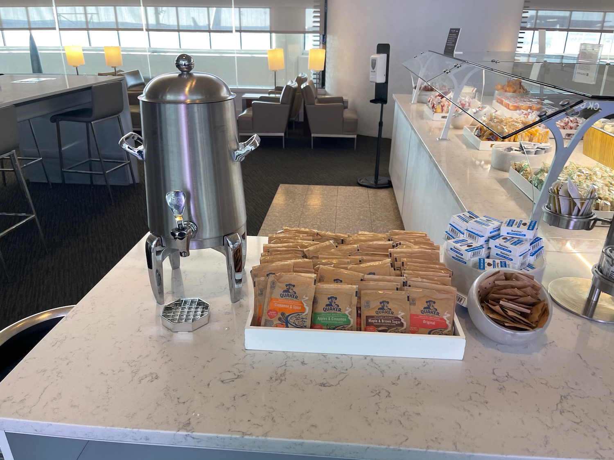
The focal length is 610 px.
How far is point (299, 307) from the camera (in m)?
1.319
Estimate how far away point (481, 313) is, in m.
1.355
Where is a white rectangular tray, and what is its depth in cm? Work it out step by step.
Pixel: (355, 342)
Edges: (245, 338), (464, 347)
Size in pixels = √((464 − 245)² + (347 − 338)²) = 219 px
True size ≈ 47.3 cm
Depth = focal length × true size / size in pixels = 610 × 47.3 / 219 = 131.7 cm
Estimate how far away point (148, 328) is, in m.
1.418
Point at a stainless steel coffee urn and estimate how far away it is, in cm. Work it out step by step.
Pixel: (191, 171)
Edges: (182, 54), (232, 300)
Size in pixels = √((232 − 182)² + (300 − 54)²) = 251 px
True size ≈ 57.9 cm
Depth = focal length × true size / size in pixels = 610 × 57.9 / 251 = 140.7 cm
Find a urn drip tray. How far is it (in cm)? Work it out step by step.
Pixel: (185, 315)
Edges: (162, 319), (208, 310)
Size in pixels = √((208 − 162)² + (319 − 310)²) = 47 px
True size ≈ 11.0 cm
Depth = focal length × true size / size in pixels = 610 × 11.0 / 47 = 142.8 cm
